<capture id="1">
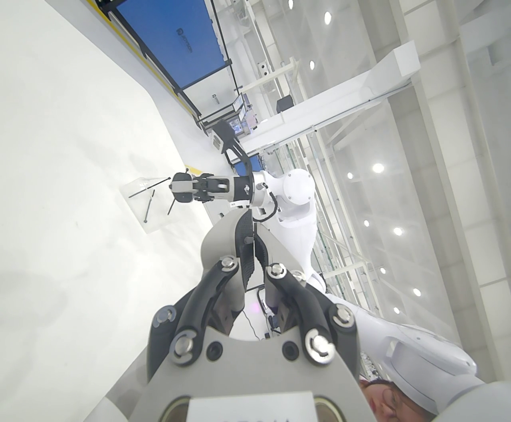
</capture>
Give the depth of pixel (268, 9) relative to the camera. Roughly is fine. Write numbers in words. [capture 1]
Three hundred sixty-five centimetres.

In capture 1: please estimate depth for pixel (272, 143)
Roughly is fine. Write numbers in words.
Three hundred thirteen centimetres.

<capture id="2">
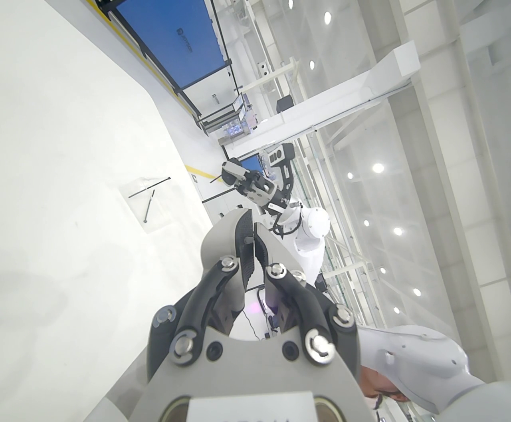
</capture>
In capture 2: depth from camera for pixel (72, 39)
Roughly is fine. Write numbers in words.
Thirty-three centimetres.

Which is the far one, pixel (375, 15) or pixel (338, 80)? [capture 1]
Pixel (338, 80).

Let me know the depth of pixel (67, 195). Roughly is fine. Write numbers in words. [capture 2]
Twenty-two centimetres.

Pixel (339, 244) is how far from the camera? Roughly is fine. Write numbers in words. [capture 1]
Four hundred thirty-three centimetres.

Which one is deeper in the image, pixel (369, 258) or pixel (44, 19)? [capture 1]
Pixel (369, 258).

